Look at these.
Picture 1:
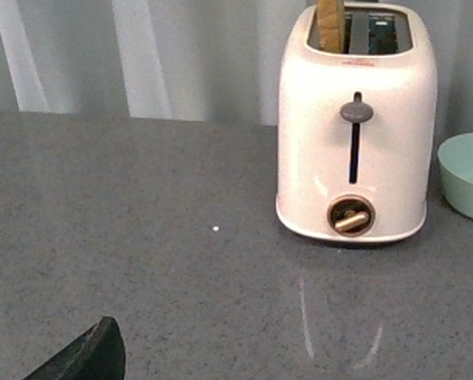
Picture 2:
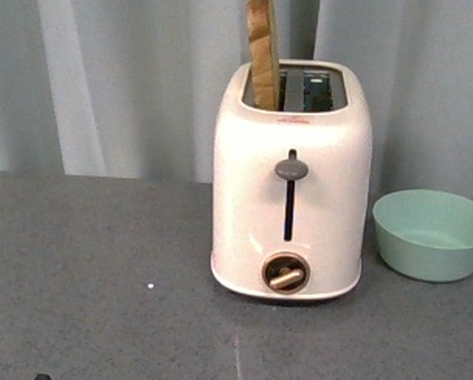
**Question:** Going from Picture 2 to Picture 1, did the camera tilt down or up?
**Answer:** down

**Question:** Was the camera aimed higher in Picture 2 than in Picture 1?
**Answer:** yes

